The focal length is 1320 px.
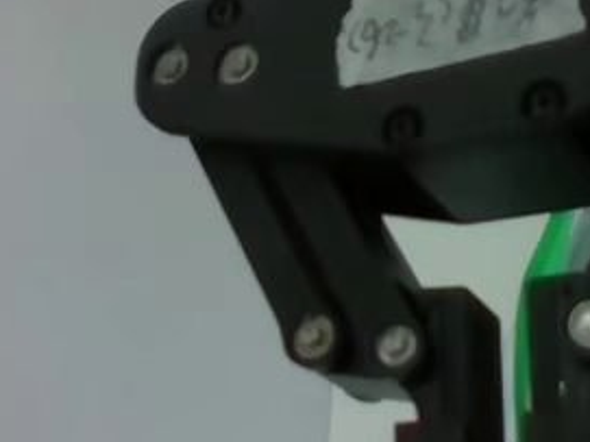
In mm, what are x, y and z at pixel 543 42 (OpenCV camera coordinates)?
(26, -18, 137)

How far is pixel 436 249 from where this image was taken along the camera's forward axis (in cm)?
55.8

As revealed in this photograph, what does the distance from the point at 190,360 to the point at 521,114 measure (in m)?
0.493

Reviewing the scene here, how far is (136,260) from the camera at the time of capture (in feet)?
2.101

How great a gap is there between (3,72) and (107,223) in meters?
0.101

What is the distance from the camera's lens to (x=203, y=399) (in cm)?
60.8

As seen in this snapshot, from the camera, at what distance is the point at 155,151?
69.0 cm

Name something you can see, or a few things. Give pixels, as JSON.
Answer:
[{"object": "zipper", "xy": [551, 264]}]

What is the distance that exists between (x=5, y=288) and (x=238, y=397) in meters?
0.118

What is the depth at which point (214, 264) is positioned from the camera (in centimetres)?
66.1

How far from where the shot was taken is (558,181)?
0.481 ft

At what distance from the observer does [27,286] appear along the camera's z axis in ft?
1.984

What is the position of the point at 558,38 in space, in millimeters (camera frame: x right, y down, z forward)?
(27, -19, 137)

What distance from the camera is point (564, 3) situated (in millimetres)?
138

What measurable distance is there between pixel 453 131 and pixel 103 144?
55.2 cm
